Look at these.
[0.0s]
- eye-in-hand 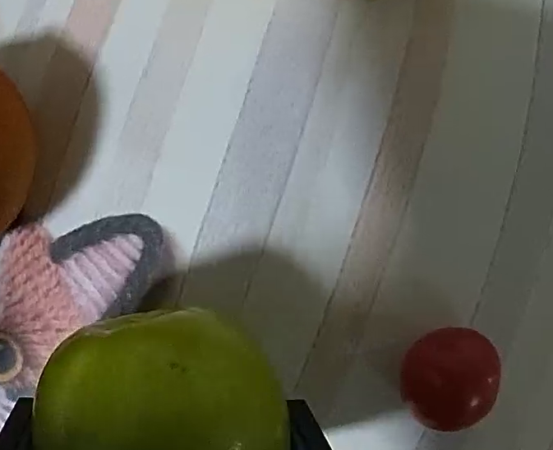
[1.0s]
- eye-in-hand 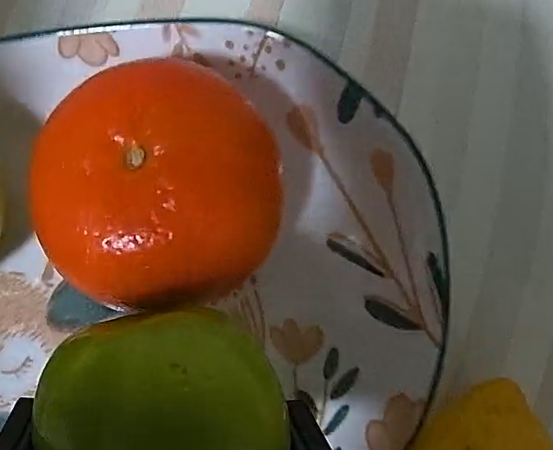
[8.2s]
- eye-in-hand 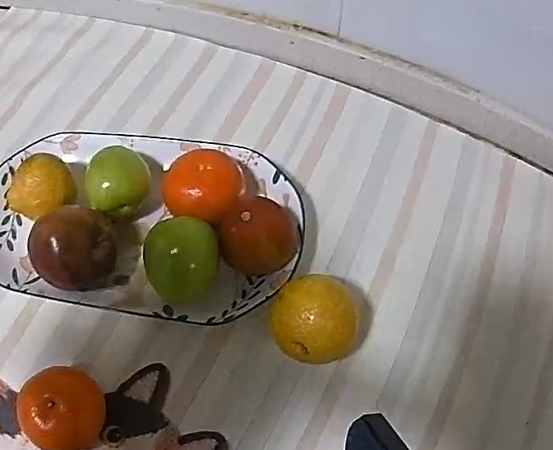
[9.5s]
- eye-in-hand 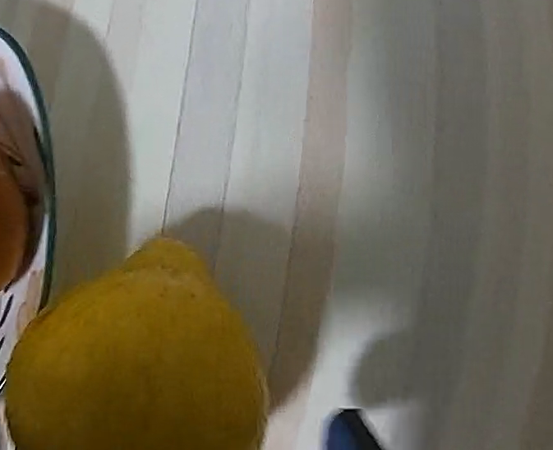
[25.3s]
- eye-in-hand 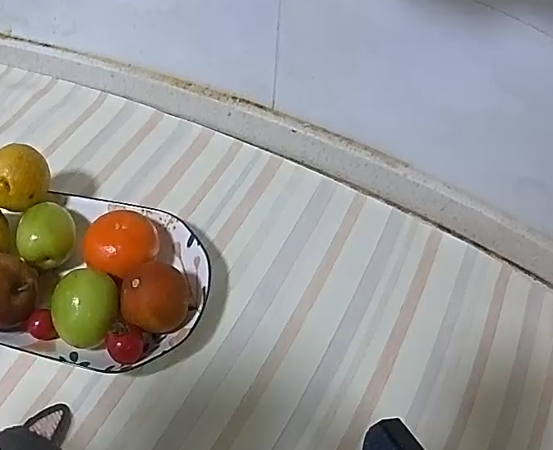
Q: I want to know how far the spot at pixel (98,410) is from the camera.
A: It's about 362 millimeters away.
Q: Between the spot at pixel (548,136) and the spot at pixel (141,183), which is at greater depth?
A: The spot at pixel (141,183) is deeper.
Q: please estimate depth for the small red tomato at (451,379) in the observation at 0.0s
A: About 113 millimeters.
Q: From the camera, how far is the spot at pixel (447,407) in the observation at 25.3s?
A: I'd estimate 395 millimeters.
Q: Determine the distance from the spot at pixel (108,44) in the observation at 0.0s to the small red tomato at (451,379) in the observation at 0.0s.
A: About 127 millimeters.
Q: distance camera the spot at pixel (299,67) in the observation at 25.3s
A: It's roughly 461 millimeters from the lens.
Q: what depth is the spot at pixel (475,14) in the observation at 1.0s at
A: Depth: 175 millimeters.
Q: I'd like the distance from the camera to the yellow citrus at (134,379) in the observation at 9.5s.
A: It's 88 millimeters away.
